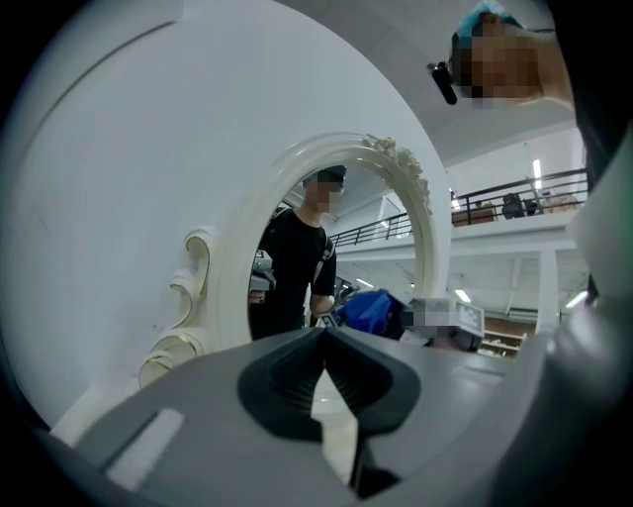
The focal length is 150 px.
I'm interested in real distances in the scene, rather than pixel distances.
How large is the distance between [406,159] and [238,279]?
0.454 metres

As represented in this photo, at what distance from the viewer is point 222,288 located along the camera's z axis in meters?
0.152

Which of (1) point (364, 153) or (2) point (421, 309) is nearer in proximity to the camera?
(2) point (421, 309)

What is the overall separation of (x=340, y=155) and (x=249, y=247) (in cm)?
23.5

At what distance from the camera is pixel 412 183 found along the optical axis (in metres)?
0.349

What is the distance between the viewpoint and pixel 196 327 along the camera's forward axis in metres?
0.146

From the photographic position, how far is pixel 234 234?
0.539ft

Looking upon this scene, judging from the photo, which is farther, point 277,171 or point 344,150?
point 344,150

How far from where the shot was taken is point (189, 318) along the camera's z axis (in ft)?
0.463

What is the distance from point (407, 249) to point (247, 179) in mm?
3249

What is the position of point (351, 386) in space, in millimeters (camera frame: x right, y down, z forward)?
(21, 86, 77)

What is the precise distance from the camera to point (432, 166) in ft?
1.765

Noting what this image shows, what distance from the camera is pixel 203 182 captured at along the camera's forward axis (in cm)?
16.2

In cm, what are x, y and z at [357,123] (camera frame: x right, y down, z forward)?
(9.7, -33.1, 29.8)

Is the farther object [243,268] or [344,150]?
[344,150]

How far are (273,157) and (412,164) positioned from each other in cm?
35.5

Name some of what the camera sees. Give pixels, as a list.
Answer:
- mirror [297, 258]

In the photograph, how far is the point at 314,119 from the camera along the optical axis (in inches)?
9.43
